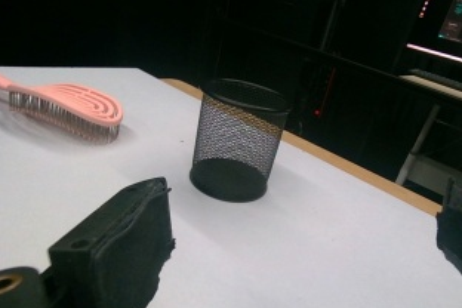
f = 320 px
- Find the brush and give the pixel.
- x=68, y=105
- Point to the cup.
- x=237, y=139
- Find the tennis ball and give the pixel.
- not in this picture
